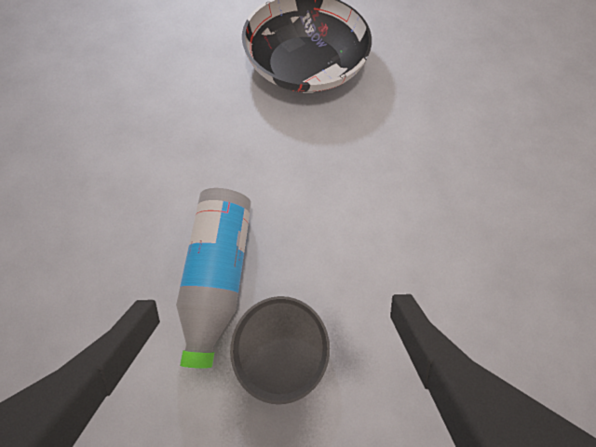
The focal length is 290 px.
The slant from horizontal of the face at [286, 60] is 0 degrees.
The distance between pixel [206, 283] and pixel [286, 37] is 16.3 inches.
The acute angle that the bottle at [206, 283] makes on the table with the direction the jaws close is 85 degrees.
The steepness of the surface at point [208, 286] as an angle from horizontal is 12 degrees.
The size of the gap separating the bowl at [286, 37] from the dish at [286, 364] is 10.7 inches.
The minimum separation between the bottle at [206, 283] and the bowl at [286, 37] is 6.7 inches.
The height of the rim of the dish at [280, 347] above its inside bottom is 0.7 inches.
